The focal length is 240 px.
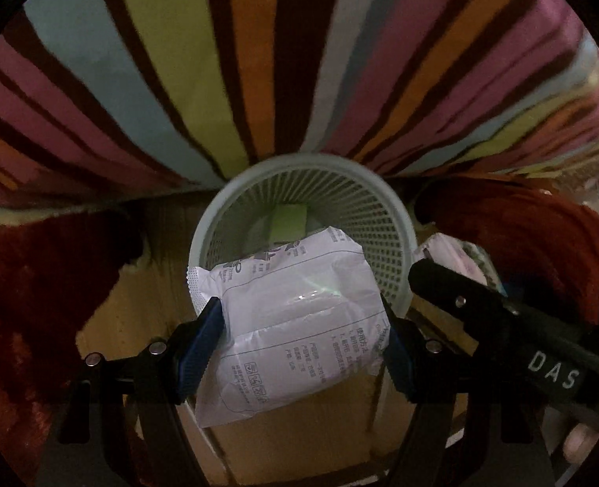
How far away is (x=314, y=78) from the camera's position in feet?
0.331

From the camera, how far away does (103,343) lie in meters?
0.399

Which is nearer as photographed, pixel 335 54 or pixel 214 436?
pixel 335 54

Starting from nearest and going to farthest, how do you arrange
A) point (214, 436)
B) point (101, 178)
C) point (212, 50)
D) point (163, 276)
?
1. point (212, 50)
2. point (101, 178)
3. point (163, 276)
4. point (214, 436)

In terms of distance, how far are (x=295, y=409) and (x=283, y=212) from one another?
0.500 meters

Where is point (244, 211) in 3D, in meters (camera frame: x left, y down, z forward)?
(0.069, -0.040, 0.295)

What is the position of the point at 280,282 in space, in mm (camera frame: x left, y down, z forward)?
(8, 16, 99)

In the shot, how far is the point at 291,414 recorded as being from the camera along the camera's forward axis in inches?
20.57

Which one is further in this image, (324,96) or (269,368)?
(324,96)

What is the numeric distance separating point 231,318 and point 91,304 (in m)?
0.245

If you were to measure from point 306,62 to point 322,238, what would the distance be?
0.273 feet

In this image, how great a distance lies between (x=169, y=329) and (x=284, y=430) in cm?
42.5

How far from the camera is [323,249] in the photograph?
0.334 ft

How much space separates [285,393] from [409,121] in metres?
0.186

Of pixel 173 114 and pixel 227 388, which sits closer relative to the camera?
pixel 227 388

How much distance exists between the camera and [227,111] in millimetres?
120

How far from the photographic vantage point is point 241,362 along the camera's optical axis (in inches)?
3.45

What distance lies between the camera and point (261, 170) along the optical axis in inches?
8.33

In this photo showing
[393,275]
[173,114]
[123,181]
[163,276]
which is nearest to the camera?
[173,114]

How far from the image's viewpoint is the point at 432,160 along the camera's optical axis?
0.808ft

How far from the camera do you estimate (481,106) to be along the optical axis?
4.56 inches

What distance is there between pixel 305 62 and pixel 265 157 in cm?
11.9

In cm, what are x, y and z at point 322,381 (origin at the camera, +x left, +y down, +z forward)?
(-1.0, 5.6, 8.7)
